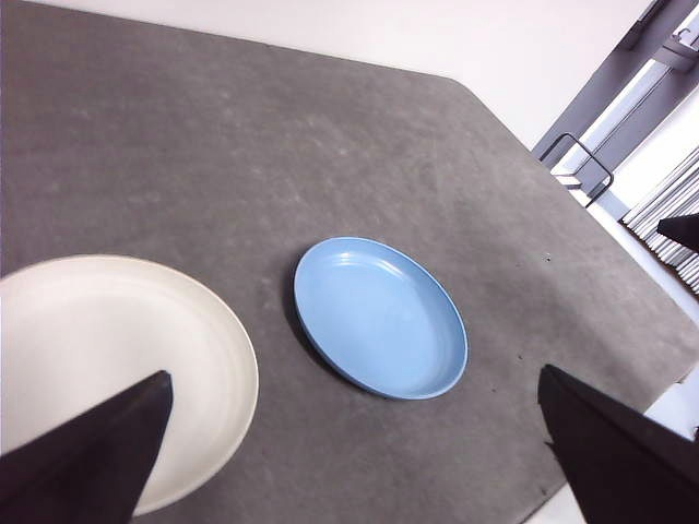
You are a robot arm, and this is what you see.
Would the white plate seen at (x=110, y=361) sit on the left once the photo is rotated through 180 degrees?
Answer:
no
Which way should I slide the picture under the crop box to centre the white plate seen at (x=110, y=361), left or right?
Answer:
right
